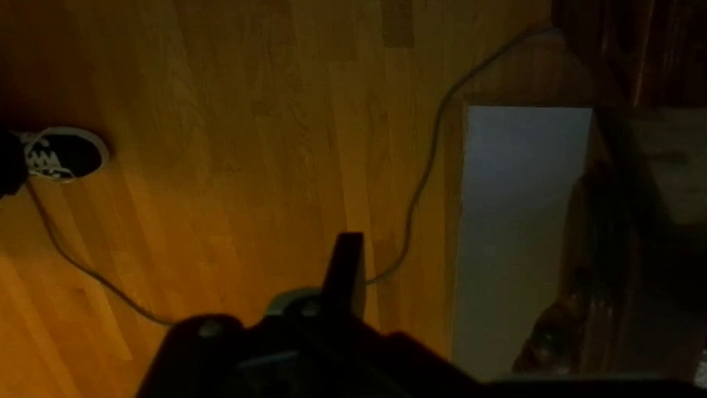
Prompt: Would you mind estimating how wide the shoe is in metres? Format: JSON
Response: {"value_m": 0.12}

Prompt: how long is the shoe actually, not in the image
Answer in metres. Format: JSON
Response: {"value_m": 0.18}

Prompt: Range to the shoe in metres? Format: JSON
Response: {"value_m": 1.23}

